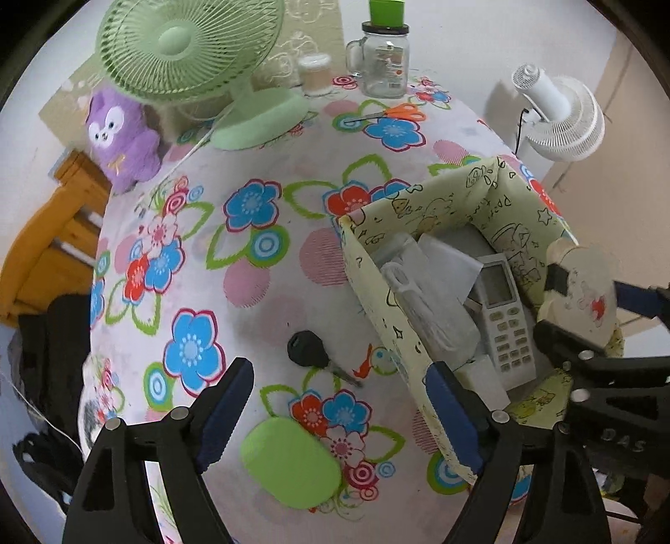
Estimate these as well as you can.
Prompt: Let me check the distance from the spot at <413, 212> to the spot at <333, 227>.
1. 16.1 cm
2. 11.0 cm
Response: 2

Prompt: Taking depth into account, what's the distance between the spot at <323, 507> and the spot at <378, 195>?
1. 32.5 cm
2. 67.0 cm
3. 7.6 cm
4. 15.7 cm
Response: 1

Prompt: The spot at <323, 507> — depth?
1. 17.5 cm
2. 8.4 cm
Response: 1

Prompt: Of the spot at <378, 195> and the spot at <331, 91>, which lies nearer to the camera?
1. the spot at <331, 91>
2. the spot at <378, 195>
Response: 2

Prompt: I want to know how far the spot at <354, 204> is from the spot at <351, 311>.
1. 50.0 cm
2. 11.9 cm
3. 24.4 cm
4. 102.5 cm
Response: 2

